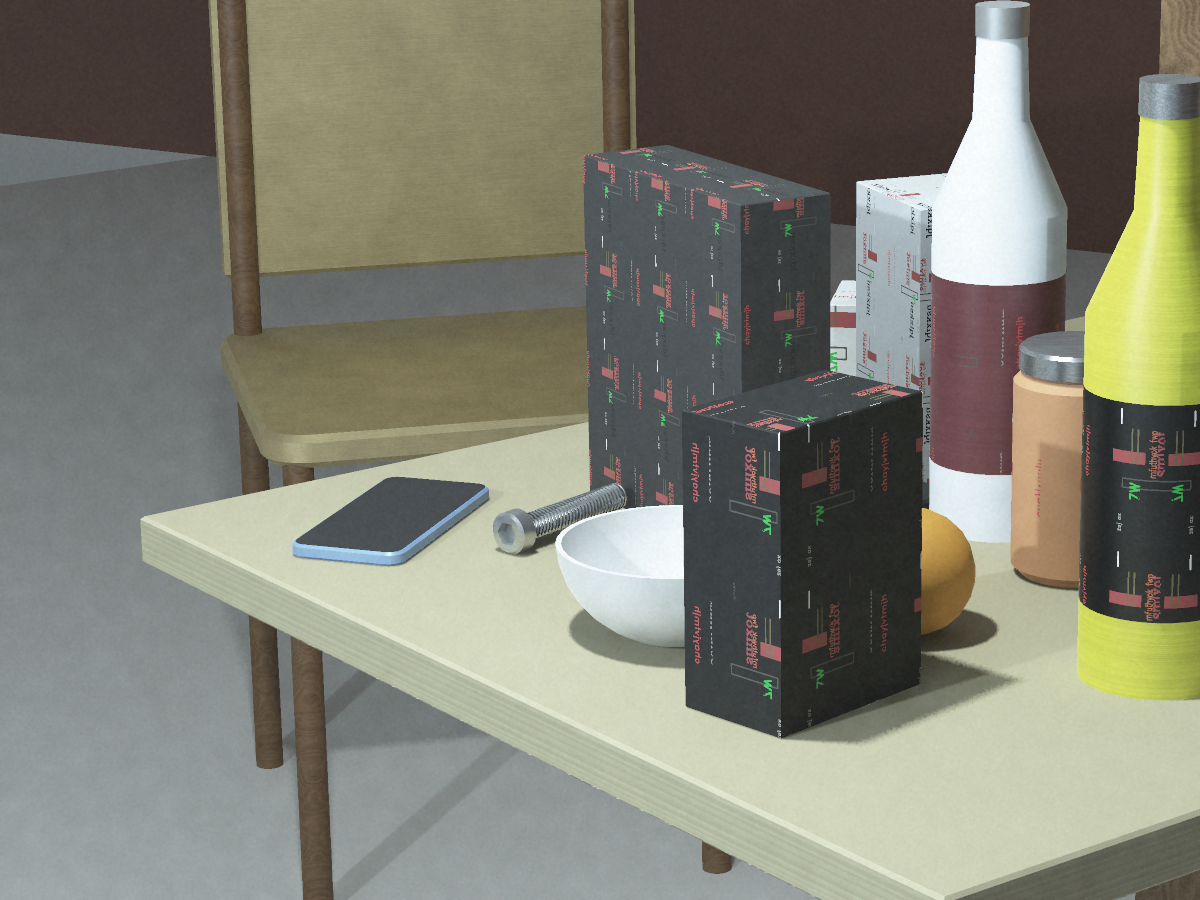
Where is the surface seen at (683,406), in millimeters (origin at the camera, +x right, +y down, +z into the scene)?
(47, -25, 1815)

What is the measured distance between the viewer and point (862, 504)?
5.050 ft

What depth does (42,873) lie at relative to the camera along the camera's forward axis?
3.050m

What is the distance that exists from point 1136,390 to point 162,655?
225.7 cm

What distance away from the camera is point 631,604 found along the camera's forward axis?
1.624 meters

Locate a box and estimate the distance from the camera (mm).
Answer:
(692, 301), 1788 mm

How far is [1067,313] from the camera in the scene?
5141 mm

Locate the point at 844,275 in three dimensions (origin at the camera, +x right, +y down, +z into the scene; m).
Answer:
(0.416, -0.297, 5.434)

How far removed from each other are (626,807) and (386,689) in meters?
0.438

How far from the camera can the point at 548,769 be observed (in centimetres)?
328.3

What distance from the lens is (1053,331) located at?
1.798m

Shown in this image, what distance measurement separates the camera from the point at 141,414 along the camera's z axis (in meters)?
4.653

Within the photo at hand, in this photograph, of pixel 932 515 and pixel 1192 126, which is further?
pixel 932 515

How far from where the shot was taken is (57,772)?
3.301 meters

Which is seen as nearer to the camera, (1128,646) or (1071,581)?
(1128,646)

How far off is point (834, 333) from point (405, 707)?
1457 millimetres

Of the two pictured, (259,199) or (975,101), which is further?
(259,199)

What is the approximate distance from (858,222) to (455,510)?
312 mm
